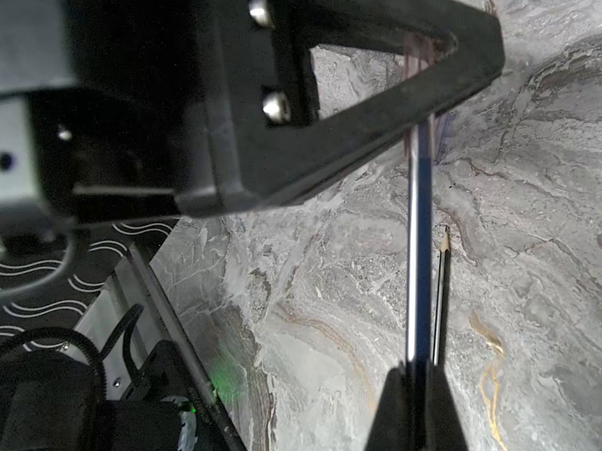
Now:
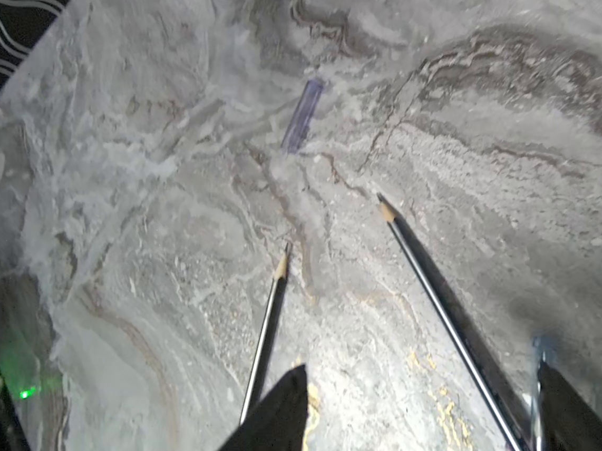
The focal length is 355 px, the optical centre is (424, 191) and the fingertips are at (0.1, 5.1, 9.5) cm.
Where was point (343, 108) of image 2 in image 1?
[471, 124]
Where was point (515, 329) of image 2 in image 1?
out of view
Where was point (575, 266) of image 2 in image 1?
out of view
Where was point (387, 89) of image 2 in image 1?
[504, 102]
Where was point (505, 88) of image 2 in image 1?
out of view
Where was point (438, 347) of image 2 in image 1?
[600, 271]
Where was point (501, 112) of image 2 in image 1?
out of view
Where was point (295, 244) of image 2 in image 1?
[452, 227]
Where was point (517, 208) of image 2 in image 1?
out of view
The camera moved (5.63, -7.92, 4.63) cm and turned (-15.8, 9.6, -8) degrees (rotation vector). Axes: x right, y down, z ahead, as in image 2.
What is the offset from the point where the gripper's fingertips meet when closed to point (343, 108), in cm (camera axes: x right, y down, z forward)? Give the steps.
Same point in image 1: (471, 124)
Lens distortion: small
With the camera's turn undone = (471, 124) rotated by (15.8, -9.6, 8) degrees = (430, 19)
Shift in y = 19 - 108 = -89 px
Pixels from centre = 19 - 191 = -172 px
Depth = (focal length * move down - pixels from centre * move ahead) / shift = (355 * (-7.92) - (-172) * 4.63) / (-89) = (-2811.6 - (-796.36)) / (-89) = -2015.24 / (-89) = 22.6 cm
Right of the camera ≈ -5.1 cm
Down from the camera ≈ -4.9 cm
Offset = (right, down, depth) - fingertips = (-5.1, -4.9, 22.6) - (0.1, 5.1, 9.5) = (-5.2, -10.0, 13.1) cm
Would the fingertips close on that exact spot? no
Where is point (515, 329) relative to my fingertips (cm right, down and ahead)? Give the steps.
Same point in image 1: out of view, so can't triangulate
Depth by eye ≈ 17.2 cm
Right of the camera ≈ 4.5 cm
Down from the camera ≈ 6.3 cm
Offset = (right, down, depth) - fingertips = (4.5, 6.3, 17.2) - (0.1, 5.1, 9.5) = (4.4, 1.2, 7.7) cm
Would the fingertips close on that exact spot? no
